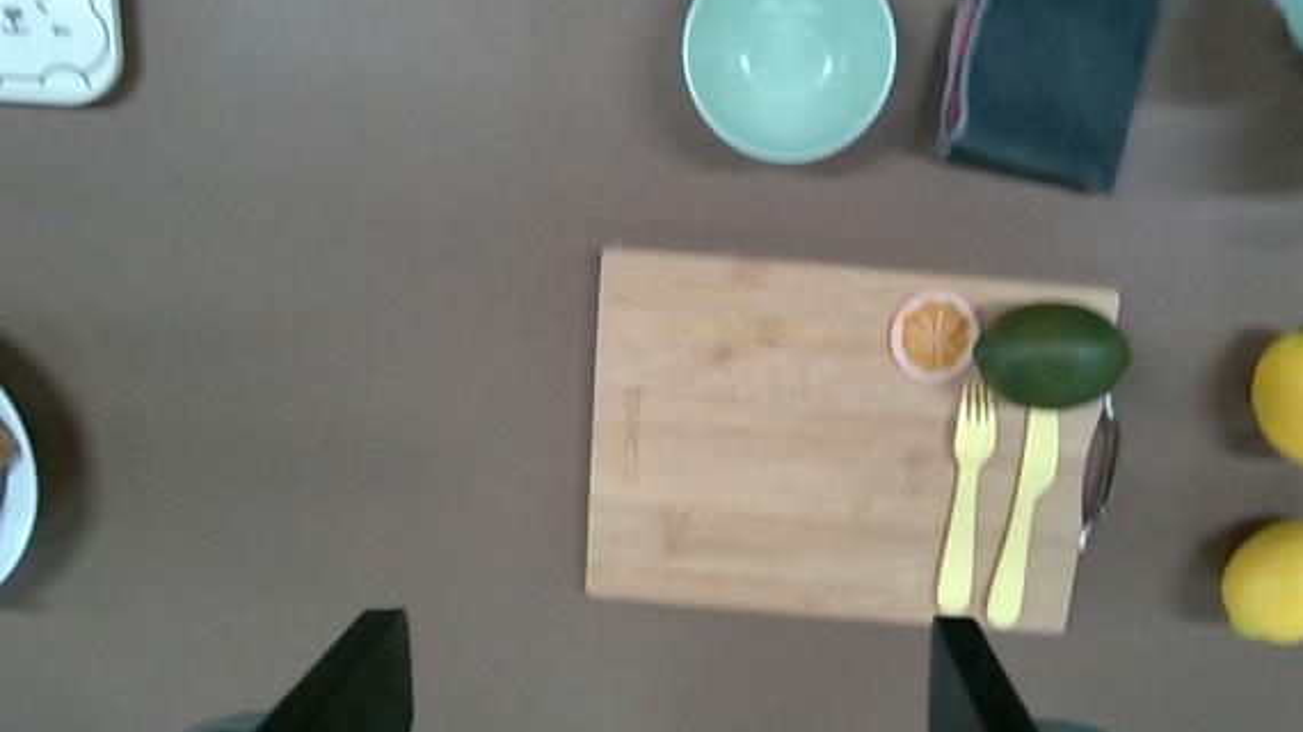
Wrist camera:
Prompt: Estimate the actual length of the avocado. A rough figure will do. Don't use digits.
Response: eighty-six millimetres

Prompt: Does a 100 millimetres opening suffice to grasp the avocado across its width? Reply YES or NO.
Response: YES

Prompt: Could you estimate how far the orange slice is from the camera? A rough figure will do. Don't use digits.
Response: five hundred fifty-seven millimetres

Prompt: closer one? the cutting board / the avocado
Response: the avocado

